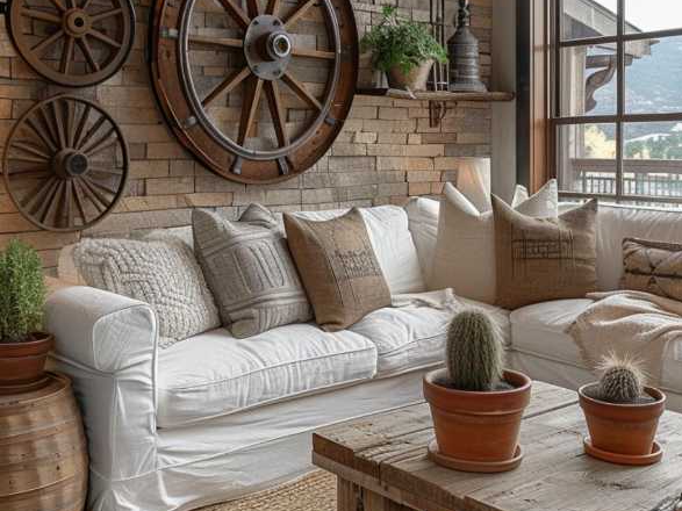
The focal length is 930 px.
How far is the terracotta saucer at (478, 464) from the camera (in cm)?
214.8
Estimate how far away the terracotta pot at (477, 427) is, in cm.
213.3
